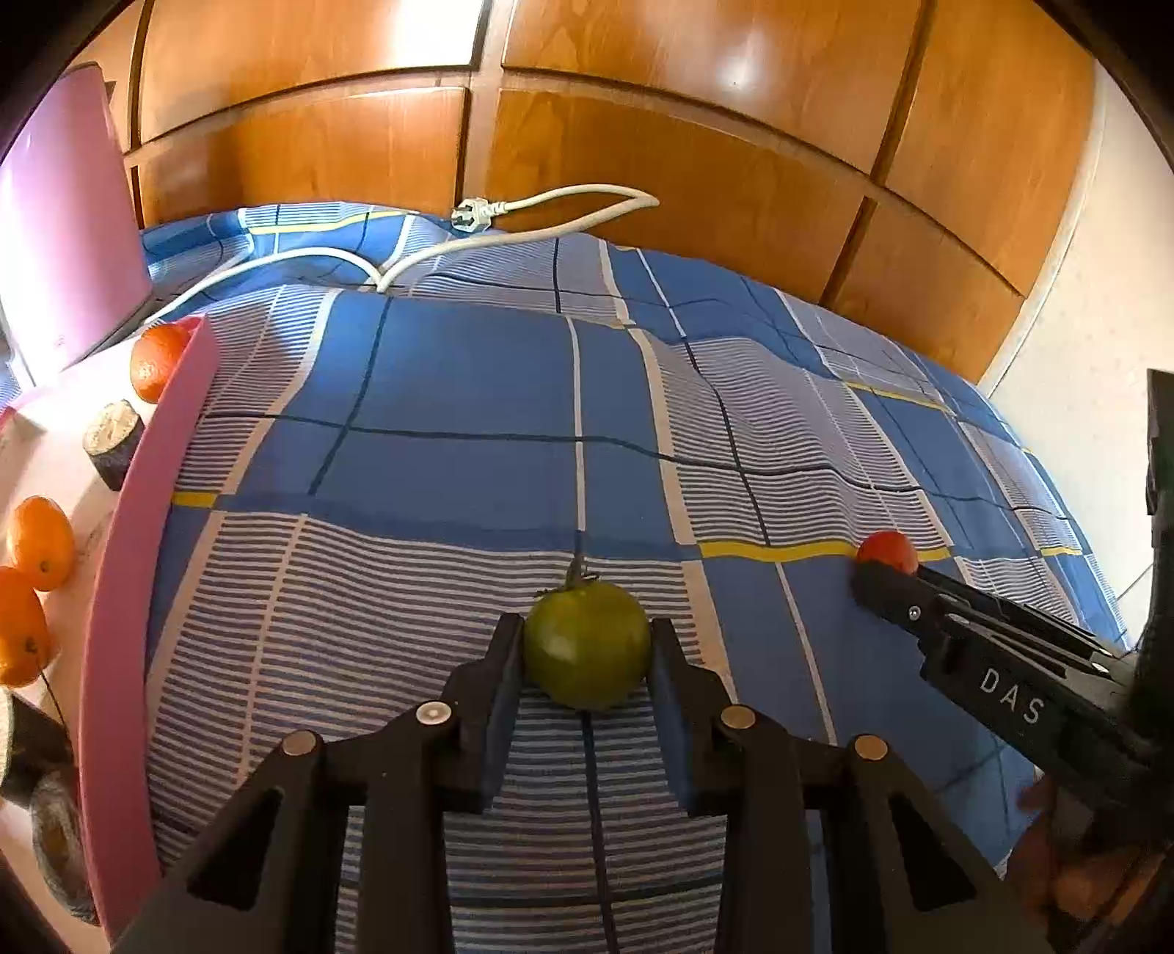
Q: camera to the blue checked bedspread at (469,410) distance pls
In centimetres, please. Leave out the unit.
A: 18.1
Q: Tell me if the green tomato at (587,643) would slide into a 7 centimeters opening without touching the sides.
A: Yes
Q: What's the depth of the green tomato at (587,643) in this frame? In centimetres, please. Leave out the unit.
A: 9.9
Q: What is the true 3D distance from the green tomato at (587,643) to the red tomato at (888,551)? In centimetres, please. Leave out the unit.
A: 13.2
